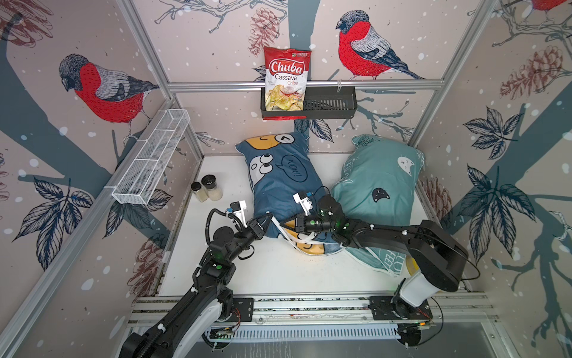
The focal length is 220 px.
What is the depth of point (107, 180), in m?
0.656
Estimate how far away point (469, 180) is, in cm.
81.9
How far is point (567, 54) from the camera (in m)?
0.522
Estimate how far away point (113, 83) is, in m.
0.699
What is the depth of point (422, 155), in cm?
109.4
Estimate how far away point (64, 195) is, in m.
0.543
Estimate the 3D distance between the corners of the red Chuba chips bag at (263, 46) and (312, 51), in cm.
19.3
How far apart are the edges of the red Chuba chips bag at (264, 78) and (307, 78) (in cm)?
17.1
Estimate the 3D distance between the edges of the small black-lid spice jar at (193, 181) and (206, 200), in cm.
10.7
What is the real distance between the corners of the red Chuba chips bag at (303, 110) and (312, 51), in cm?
23.1
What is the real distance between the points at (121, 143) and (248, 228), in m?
0.517
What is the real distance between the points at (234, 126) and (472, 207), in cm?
110.6
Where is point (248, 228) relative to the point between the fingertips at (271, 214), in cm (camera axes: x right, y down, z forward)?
-6.7, 3.3, -7.0
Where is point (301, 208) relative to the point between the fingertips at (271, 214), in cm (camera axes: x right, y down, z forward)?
10.4, -2.5, -2.4
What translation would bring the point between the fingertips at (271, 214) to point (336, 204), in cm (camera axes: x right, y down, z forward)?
20.6, -5.3, -12.0
